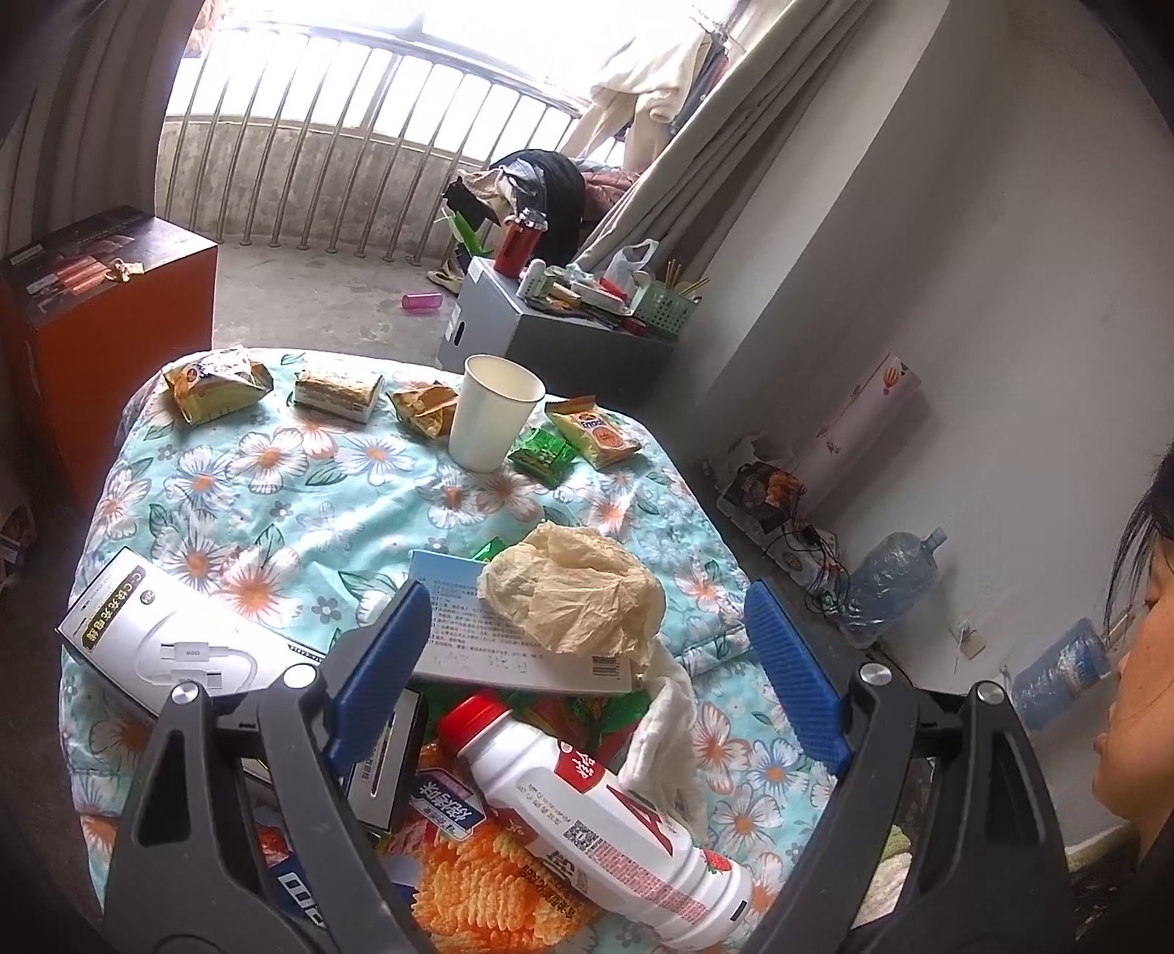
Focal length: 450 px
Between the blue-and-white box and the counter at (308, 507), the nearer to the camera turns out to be the blue-and-white box.
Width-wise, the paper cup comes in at 5.9 cm.
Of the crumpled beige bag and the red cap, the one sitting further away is the crumpled beige bag.
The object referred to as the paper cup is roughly 10.4 cm long.
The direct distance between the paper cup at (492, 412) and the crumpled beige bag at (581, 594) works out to 17.4 cm.
